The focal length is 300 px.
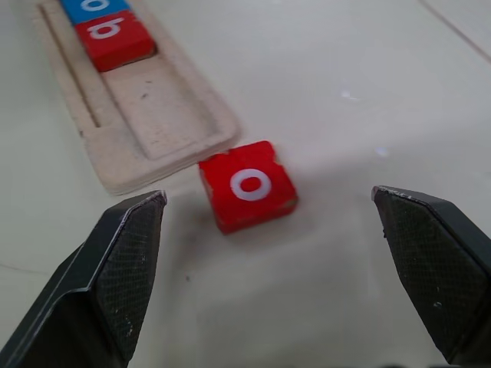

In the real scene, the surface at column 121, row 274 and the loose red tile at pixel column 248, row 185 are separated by 58 mm, point to point.
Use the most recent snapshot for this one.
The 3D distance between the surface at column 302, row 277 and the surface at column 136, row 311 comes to 55 mm.
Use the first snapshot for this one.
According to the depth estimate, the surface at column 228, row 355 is 89 mm from the camera.
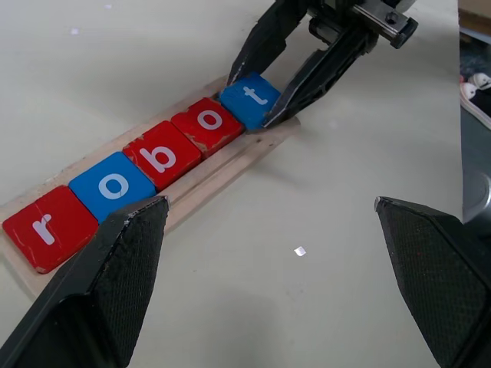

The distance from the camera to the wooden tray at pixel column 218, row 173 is 173 mm.
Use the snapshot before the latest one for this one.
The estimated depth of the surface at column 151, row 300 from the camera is 96 mm.
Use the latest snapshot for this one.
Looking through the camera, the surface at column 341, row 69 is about 166 mm away.
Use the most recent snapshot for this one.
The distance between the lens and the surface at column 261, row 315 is 142 mm.
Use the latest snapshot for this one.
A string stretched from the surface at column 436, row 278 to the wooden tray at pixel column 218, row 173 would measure 122 mm.
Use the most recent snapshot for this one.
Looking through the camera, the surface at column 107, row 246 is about 67 mm away.
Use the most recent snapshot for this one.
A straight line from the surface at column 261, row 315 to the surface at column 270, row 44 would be 157 mm long.
